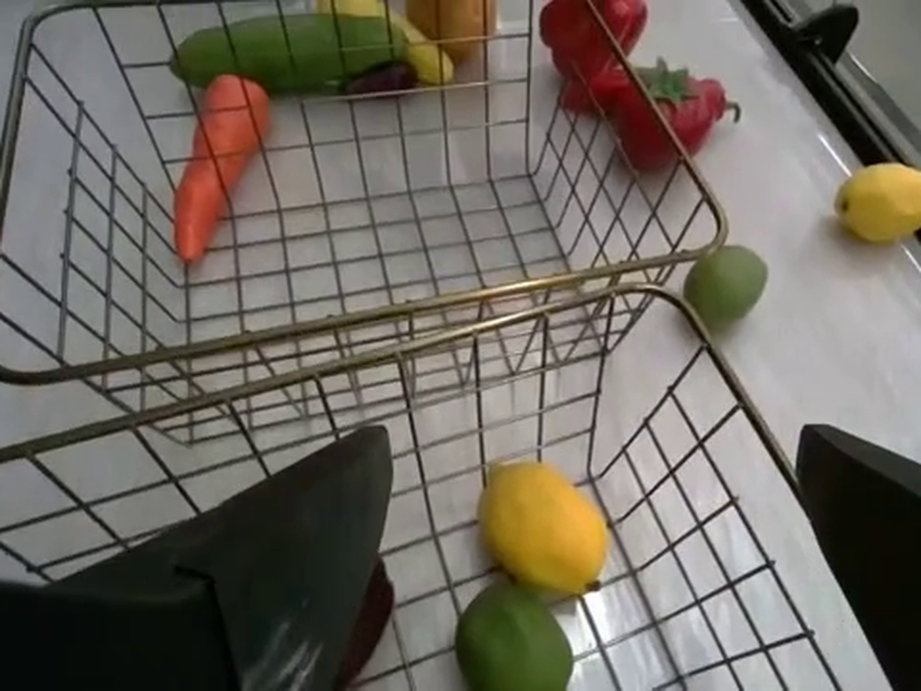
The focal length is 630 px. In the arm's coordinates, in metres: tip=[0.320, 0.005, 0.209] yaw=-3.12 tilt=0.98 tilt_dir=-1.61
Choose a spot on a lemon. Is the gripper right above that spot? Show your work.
Lemon: pixel (543, 526)
Going straight down, the gripper lands at: (527, 640)
Error right in the image ≈ 0.006 m
Error up in the image ≈ 0.041 m
Image right, in the arm's axes = (cos(yaw), sin(yaw)) = (cos(-3.12), sin(-3.12)) = (-1.000, -0.022)
Image up, in the arm's axes = (-sin(yaw), cos(yaw)) = (0.022, -1.000)
Move = error right * image right + error up * image up = 0.006 * (-1.000, -0.022) + 0.041 * (0.022, -1.000) = (-0.005, -0.041) m
Target = tip + move = (0.320, 0.005) + (-0.005, -0.041) = (0.315, -0.036) m
Distance to move = sqrt((-0.005)^2 + (-0.041)^2) = 0.041 m
Lined up (within 0.02 m)? 0.041 >= 0.02, so no
